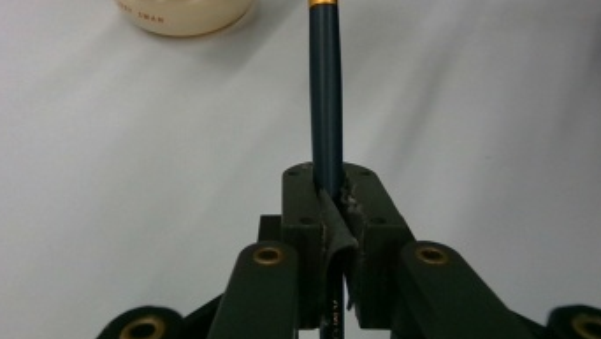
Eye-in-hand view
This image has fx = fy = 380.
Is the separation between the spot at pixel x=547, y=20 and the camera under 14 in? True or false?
True
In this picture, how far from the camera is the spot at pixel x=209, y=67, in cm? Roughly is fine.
24
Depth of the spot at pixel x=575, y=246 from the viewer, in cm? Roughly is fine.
18
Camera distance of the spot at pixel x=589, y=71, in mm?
249
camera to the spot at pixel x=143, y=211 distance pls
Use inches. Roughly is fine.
7
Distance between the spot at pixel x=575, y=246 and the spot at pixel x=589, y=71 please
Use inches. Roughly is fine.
5
